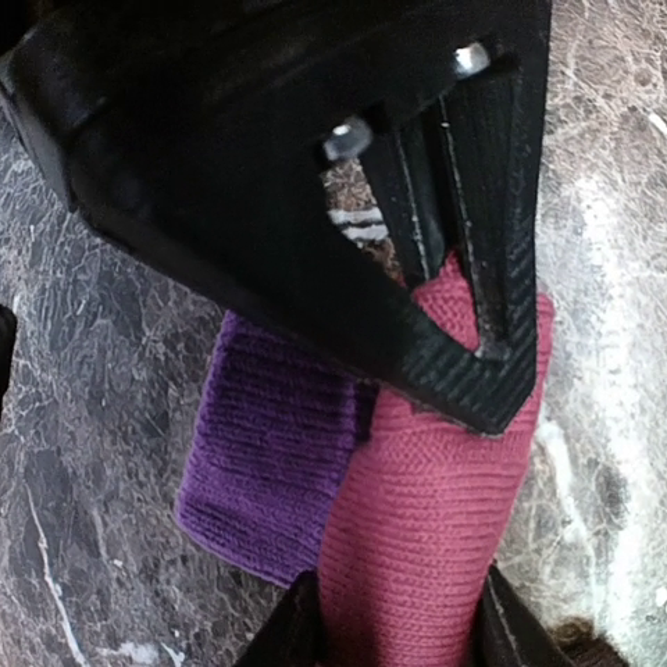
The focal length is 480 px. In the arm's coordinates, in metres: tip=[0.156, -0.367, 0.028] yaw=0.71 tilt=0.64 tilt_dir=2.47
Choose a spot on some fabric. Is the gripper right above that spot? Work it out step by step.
Fabric: at (420, 514)
Where the gripper would land: (399, 584)
Offset right in the picture ≈ 0.006 m
Offset up in the picture ≈ 0.017 m
Picture right, in the arm's axes = (cos(yaw), sin(yaw)) = (cos(0.71), sin(0.71)) = (0.758, 0.652)
Picture up, in the arm's axes = (-sin(yaw), cos(yaw)) = (-0.652, 0.758)
Move = offset right × picture right + offset up × picture up = 0.006 × (0.758, 0.652) + 0.017 × (-0.652, 0.758) = (-0.007, 0.017) m
Target = tip + move = (0.156, -0.367) + (-0.007, 0.017) = (0.149, -0.350) m
Distance to move = √((-0.007)² + 0.017²) = 0.018 m
Lined up (within 0.02 m)? 0.018 < 0.02, so yes
